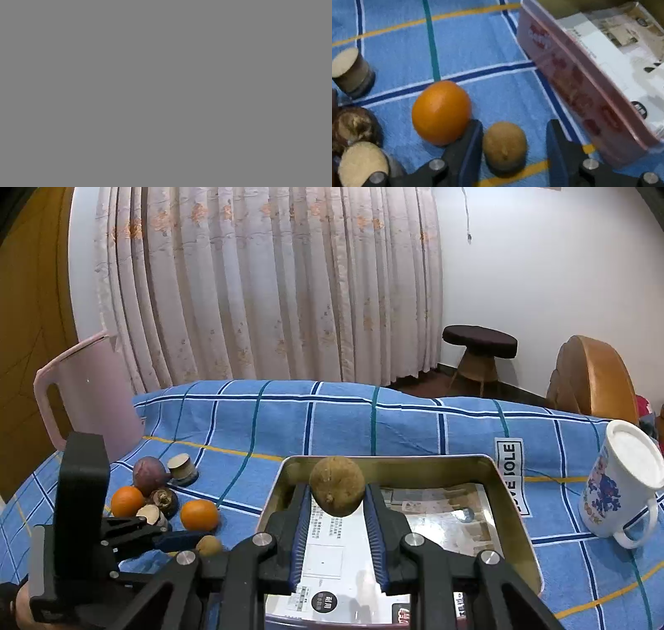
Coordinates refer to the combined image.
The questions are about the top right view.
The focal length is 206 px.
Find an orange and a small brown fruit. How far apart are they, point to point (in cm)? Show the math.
Orange: at (441, 113), depth ≈ 10.2 cm
Small brown fruit: at (505, 148), depth ≈ 9.9 cm
Offset across the image ≈ 3.8 cm
Depth offset = 10.2 - 9.9 = 0.3 cm
Straight-line distance = √(offset across the image² + depth offset²) = √(3.8² + 0.3²) = 3.8 cm
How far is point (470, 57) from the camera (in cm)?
16.7
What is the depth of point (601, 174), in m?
0.068
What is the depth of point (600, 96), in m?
0.107
